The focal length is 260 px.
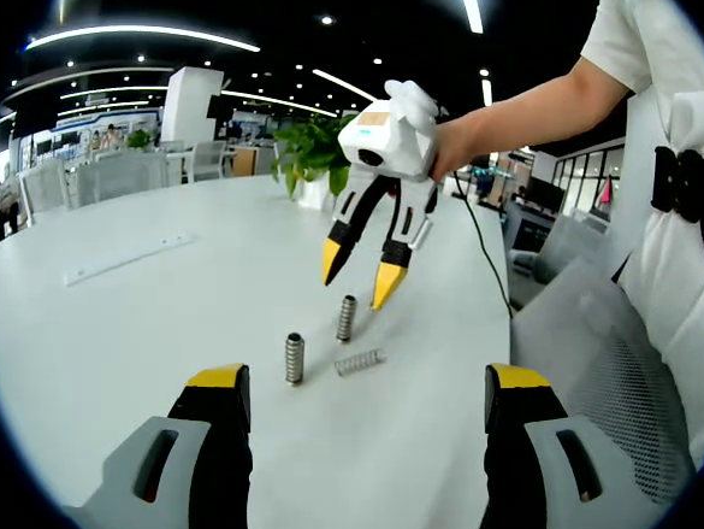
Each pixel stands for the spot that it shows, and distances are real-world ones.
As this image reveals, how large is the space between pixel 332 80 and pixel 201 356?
6.05m

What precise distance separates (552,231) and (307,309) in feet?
5.60

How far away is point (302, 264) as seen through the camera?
43.1 centimetres

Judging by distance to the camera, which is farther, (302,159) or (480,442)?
(302,159)

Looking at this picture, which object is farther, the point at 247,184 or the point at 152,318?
the point at 247,184

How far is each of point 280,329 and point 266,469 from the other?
0.17 meters

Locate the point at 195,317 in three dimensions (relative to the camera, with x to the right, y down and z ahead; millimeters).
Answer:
(-189, 64, 262)

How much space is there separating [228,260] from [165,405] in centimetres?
27.9

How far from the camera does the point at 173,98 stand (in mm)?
3571

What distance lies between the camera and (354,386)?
226 millimetres

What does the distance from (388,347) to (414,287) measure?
0.16 m

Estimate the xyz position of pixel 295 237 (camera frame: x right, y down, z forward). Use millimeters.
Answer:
(-120, -56, 532)

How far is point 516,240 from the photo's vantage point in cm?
231.7

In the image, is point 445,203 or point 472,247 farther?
point 445,203

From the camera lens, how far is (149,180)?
2.495 feet

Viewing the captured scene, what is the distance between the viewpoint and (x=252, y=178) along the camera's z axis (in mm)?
1112

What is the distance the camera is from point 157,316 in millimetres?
242

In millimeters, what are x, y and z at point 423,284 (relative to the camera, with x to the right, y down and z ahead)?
(124, 36, 433)

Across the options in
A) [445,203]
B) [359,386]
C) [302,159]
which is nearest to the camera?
[359,386]

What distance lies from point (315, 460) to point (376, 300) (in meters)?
0.15

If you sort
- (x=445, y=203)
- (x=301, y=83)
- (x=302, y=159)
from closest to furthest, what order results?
(x=302, y=159) < (x=445, y=203) < (x=301, y=83)

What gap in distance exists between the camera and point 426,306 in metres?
0.37

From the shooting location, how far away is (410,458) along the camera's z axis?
0.524ft
